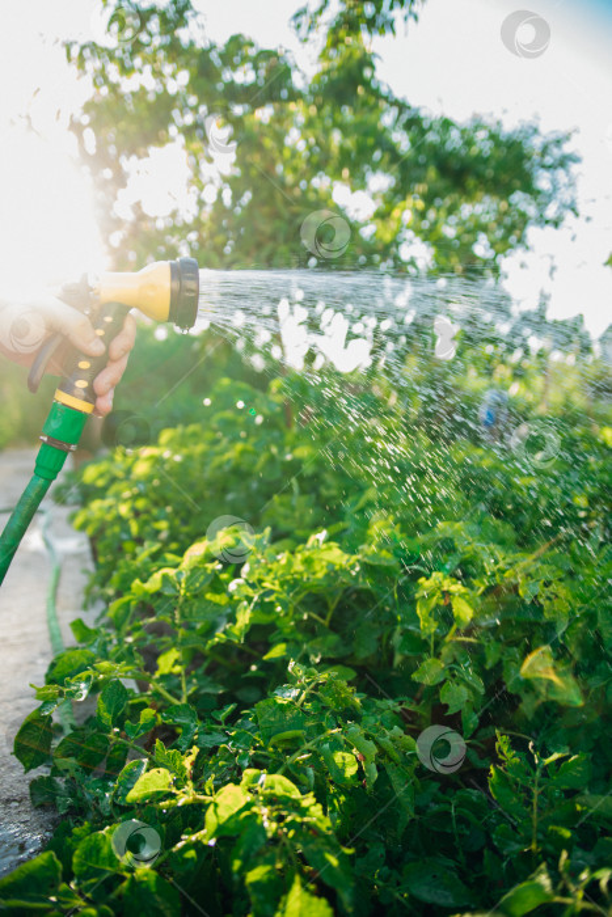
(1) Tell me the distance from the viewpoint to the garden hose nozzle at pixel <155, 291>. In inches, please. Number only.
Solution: 26.7
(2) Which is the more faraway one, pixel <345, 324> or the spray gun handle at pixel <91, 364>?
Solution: pixel <345, 324>
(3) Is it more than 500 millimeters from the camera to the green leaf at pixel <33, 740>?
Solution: Yep
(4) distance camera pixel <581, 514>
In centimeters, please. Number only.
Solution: 75.8
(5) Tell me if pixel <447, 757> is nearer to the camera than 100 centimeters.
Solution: Yep
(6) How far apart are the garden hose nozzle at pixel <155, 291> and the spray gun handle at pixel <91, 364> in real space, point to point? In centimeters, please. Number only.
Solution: 8.0
